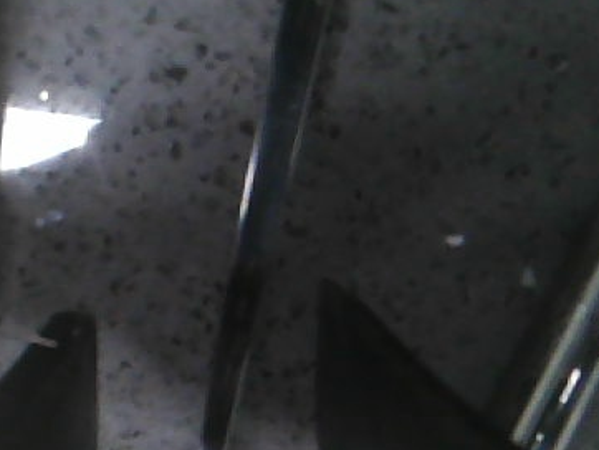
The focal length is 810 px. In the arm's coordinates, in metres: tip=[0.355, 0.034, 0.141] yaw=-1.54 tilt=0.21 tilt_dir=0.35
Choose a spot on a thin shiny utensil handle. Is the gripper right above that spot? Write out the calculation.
Thin shiny utensil handle: at (555, 373)
Spot straight below the gripper: (223, 307)
Offset right in the image ≈ 0.056 m
Offset up in the image ≈ -0.012 m
Image right, in the arm's axes = (cos(yaw), sin(yaw)) = (cos(-1.54), sin(-1.54)) = (0.031, -1.000)
Image up, in the arm's axes = (-sin(yaw), cos(yaw)) = (1.000, 0.031)
Move = offset right × image right + offset up × image up = 0.056 × (0.031, -1.000) + (-0.012) × (1.000, 0.031) = (-0.010, -0.056) m
New position = tip + move = (0.355, 0.034) + (-0.010, -0.056) = (0.345, -0.022) m
Length of the move = √((-0.010)² + (-0.056)²) = 0.057 m
Lined up (within 0.02 m)? 0.057 ≥ 0.02, so no
